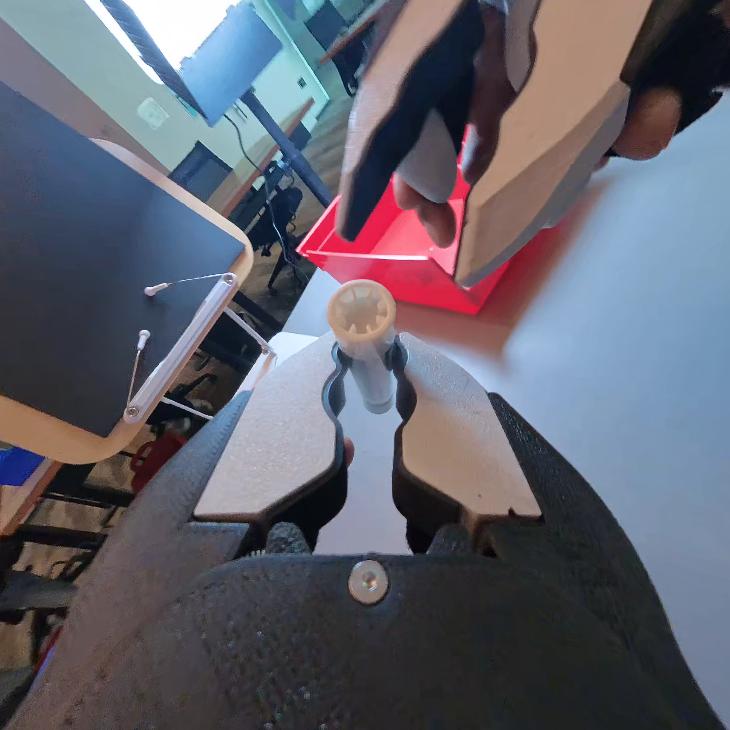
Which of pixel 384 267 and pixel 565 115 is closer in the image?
pixel 565 115

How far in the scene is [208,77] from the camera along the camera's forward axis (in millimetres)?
507

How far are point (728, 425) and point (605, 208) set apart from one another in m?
0.237

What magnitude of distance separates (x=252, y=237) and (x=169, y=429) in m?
1.363

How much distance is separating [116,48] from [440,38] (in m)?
5.522

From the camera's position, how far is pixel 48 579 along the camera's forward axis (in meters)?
1.578

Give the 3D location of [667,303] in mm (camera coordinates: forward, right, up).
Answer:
(247, 234, 48)

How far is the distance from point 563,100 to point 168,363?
418mm

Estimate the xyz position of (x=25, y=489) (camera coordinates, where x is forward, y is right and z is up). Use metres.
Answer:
(1.232, -1.249, -0.459)

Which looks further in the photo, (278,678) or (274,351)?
(274,351)

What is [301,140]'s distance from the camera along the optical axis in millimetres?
1869

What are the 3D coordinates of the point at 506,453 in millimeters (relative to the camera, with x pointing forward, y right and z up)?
(76, 33, -21)

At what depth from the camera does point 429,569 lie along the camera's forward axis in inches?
2.04

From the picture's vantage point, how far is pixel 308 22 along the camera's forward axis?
2788 mm

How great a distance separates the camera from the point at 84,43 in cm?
337.2

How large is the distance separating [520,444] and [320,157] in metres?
4.889

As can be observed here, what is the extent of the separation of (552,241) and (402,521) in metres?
0.322

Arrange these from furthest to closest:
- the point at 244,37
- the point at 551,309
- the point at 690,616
the point at 244,37 → the point at 551,309 → the point at 690,616

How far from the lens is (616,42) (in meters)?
0.074

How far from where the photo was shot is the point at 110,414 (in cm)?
37.1

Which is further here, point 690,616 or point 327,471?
point 690,616

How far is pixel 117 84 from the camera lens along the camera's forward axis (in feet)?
11.823

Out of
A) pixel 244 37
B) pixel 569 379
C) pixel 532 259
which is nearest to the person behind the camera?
pixel 569 379
